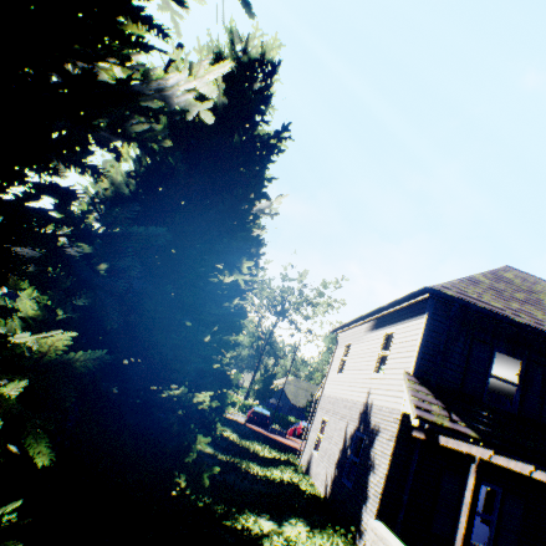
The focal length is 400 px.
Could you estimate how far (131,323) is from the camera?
5.87 m

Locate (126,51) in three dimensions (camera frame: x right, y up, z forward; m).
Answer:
(-1.01, 1.53, 2.79)

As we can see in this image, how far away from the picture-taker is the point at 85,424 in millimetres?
4916

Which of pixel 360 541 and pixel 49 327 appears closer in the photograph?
pixel 49 327

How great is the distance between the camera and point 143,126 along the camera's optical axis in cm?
235

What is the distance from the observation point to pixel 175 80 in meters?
2.08

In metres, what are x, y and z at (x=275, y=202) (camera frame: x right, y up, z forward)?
(0.07, 1.49, 8.41)

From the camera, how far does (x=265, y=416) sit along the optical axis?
3168 cm

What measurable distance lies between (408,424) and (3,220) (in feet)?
35.2

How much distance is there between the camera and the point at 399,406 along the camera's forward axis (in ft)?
34.9

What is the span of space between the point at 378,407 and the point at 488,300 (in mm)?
4637

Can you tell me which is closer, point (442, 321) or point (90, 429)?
point (90, 429)

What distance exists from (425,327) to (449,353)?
37.7 inches

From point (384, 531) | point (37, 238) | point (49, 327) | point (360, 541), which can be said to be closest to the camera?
point (37, 238)

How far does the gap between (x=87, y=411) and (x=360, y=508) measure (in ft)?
26.6

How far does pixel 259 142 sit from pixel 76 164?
6.68 metres

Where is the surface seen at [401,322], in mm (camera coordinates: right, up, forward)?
(4201, -1628, 12847)

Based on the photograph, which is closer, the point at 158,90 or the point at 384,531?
the point at 158,90

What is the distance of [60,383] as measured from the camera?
180 cm

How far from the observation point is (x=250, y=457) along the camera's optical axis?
59.4 ft

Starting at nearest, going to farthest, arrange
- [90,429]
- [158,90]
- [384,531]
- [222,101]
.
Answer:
1. [158,90]
2. [90,429]
3. [222,101]
4. [384,531]

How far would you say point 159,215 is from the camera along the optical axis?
6576 mm

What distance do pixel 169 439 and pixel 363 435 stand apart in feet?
28.2
